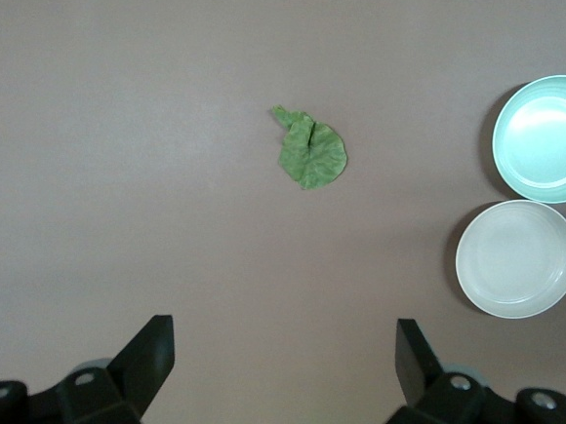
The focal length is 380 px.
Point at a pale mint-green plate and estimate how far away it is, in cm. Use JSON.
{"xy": [556, 129], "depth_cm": 60.3}
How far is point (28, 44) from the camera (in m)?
0.604
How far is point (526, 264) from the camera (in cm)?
62.5
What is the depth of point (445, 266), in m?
0.634
